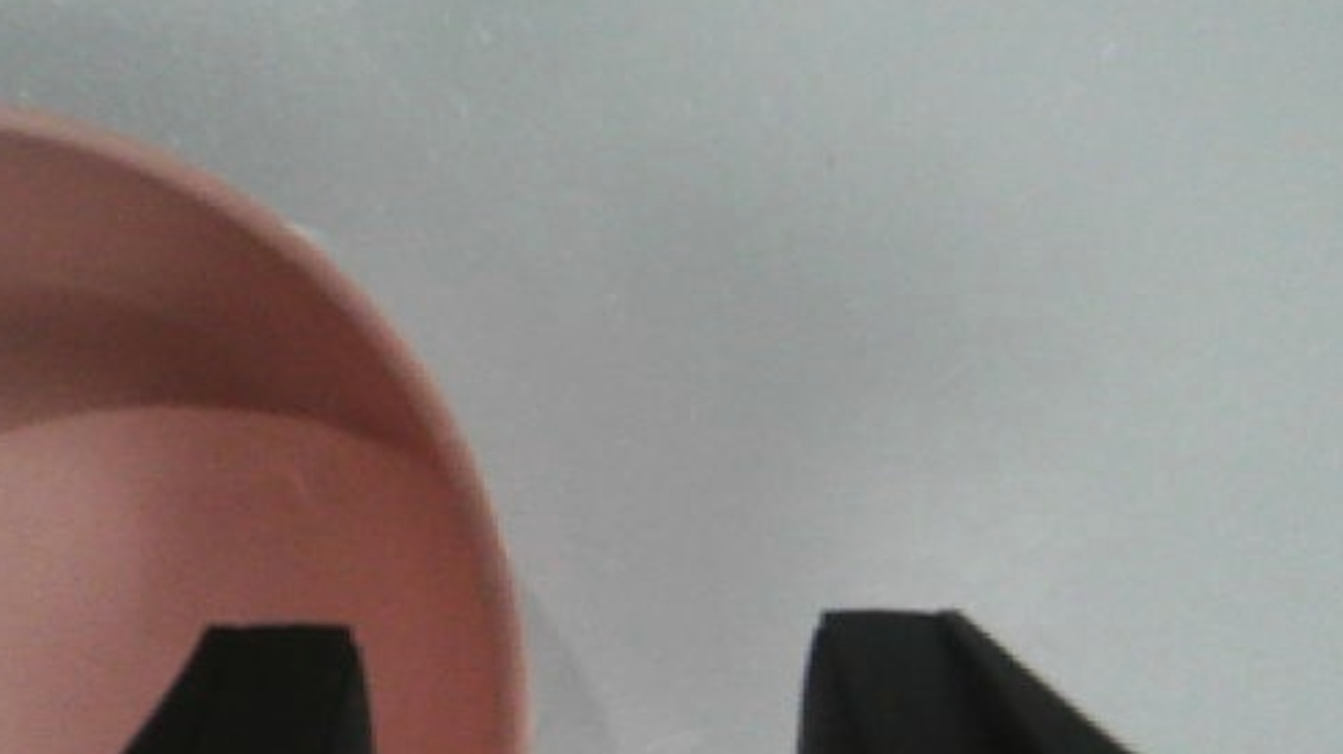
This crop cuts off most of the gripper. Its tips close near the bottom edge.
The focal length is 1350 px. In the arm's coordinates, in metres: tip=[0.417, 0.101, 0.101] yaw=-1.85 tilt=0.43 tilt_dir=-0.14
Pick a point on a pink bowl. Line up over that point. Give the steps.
Pink bowl: pixel (37, 411)
Going straight down, the gripper lands at: (619, 607)
Offset right in the picture ~ -0.077 m
Offset up in the picture ~ 0.031 m
Picture right, in the arm's axes = (cos(yaw), sin(yaw)) = (cos(-1.85), sin(-1.85)) = (-0.276, -0.961)
Picture up, in the arm's axes = (-sin(yaw), cos(yaw)) = (0.961, -0.276)
Move = offset right * picture right + offset up * picture up = -0.077 * (-0.276, -0.961) + 0.031 * (0.961, -0.276) = (0.051, 0.065) m
New position = tip + move = (0.417, 0.101) + (0.051, 0.065) = (0.468, 0.166) m
Distance to move = sqrt(0.051**2 + 0.065**2) = 0.083 m
Lined up before the move (within 0.02 m)? 0.083 >= 0.02, so no
